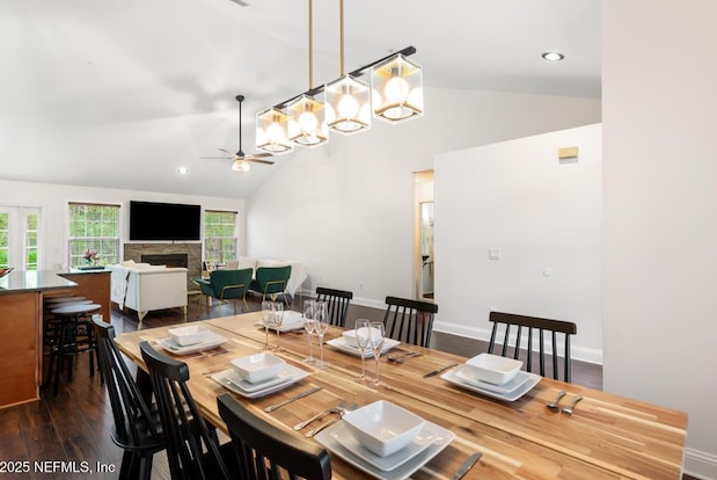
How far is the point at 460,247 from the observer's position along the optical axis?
4.93 meters

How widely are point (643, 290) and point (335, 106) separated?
2.13 meters

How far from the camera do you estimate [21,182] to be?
7243mm

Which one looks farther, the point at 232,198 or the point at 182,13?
the point at 232,198

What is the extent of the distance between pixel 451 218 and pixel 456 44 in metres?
2.15

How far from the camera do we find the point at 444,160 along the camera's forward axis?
5.09 metres

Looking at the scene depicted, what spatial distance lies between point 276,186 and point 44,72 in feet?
16.7

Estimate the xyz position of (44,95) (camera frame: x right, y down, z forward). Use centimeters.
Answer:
(-448, -206, 529)

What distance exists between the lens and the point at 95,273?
16.2 ft

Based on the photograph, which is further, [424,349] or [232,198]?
[232,198]

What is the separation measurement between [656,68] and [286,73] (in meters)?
5.17

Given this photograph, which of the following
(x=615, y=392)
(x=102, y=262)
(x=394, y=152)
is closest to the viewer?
(x=615, y=392)

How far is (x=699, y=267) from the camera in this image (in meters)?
2.07

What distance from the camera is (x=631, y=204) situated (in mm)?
2268

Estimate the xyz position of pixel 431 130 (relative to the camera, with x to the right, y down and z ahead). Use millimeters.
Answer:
(1225, -1841, 6290)

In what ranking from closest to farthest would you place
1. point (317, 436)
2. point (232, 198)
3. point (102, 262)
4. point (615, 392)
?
point (317, 436) < point (615, 392) < point (102, 262) < point (232, 198)

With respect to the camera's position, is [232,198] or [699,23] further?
[232,198]

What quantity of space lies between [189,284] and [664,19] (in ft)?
31.2

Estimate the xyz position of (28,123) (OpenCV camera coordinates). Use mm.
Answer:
(-5156, -1816, 5784)

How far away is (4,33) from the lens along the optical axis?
4.12 m

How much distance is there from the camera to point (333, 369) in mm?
1629

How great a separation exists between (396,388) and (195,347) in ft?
3.54

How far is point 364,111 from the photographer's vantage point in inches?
84.5
